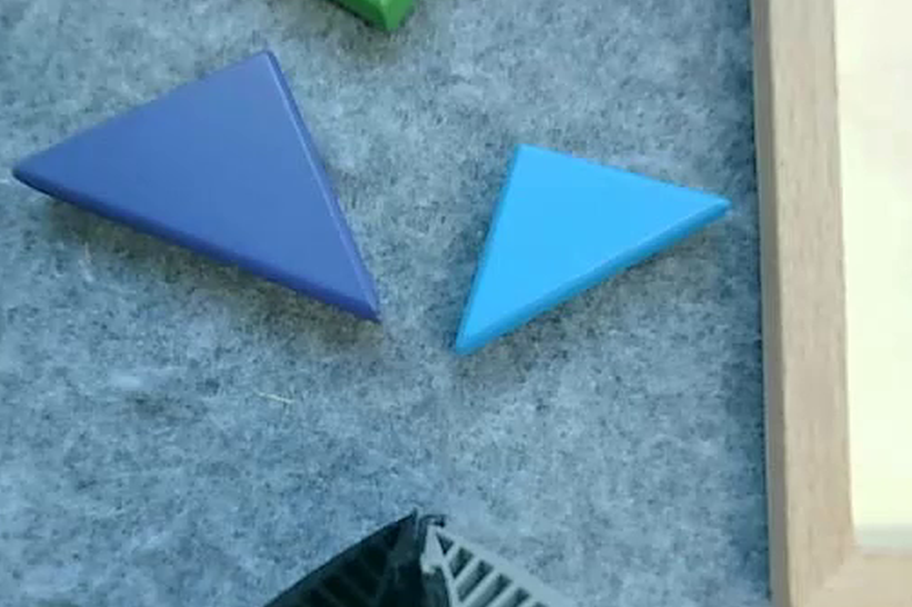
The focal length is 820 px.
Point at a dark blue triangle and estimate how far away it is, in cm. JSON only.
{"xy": [211, 166], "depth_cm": 13.0}
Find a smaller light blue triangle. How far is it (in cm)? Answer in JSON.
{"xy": [574, 220], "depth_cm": 12.6}
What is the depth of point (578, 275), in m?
0.125
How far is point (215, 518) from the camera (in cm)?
13.6
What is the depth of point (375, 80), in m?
0.139
